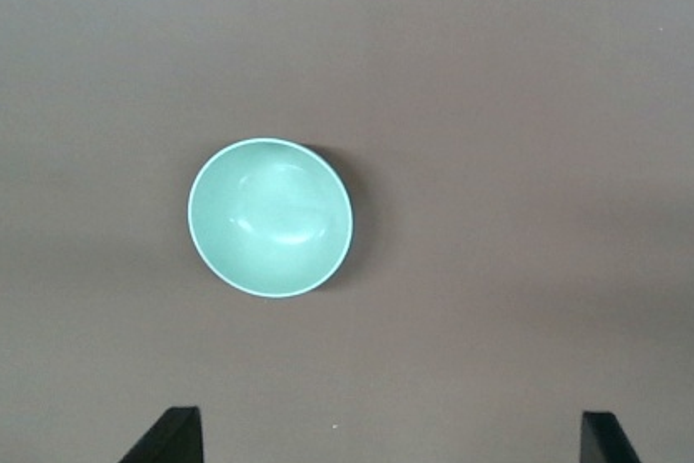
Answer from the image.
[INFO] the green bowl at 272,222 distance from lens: 57.9cm
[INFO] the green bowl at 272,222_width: 13.5cm
